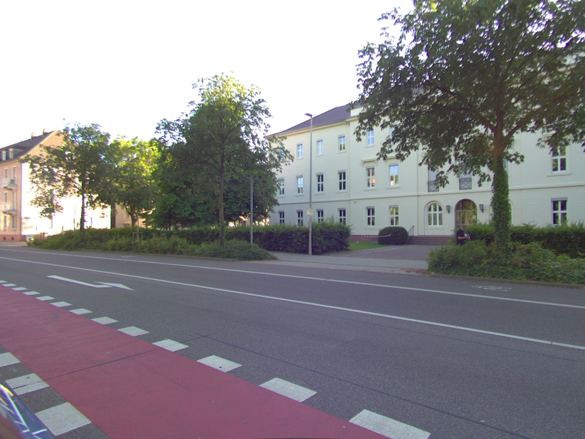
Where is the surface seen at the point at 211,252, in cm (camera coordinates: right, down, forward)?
(-438, 176, 1985)

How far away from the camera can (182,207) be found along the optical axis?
32717 millimetres

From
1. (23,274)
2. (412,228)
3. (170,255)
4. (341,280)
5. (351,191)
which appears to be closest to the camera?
(341,280)

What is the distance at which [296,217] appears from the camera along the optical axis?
44466 mm

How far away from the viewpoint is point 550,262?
427 inches

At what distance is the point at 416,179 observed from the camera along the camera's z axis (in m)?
34.2

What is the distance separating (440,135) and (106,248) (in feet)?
80.2

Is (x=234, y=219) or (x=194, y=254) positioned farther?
(x=234, y=219)

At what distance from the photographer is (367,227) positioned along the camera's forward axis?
3775cm

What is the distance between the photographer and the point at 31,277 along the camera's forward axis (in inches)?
459

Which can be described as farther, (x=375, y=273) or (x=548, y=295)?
(x=375, y=273)

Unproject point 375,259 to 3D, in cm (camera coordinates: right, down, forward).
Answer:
(458, 217, 2001)

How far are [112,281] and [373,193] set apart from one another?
30191mm

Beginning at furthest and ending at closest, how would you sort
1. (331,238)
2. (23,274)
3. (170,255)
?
(331,238) > (170,255) > (23,274)

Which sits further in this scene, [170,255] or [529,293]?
[170,255]

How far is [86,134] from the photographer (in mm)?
30565

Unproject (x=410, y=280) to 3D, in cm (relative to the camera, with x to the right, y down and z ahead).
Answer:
(358, 180, 1104)

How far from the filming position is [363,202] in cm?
3800

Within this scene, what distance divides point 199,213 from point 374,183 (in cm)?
1749

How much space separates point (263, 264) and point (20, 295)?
999 cm

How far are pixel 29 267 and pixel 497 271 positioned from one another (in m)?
17.3

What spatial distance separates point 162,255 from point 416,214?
75.2 ft

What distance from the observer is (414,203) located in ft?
112
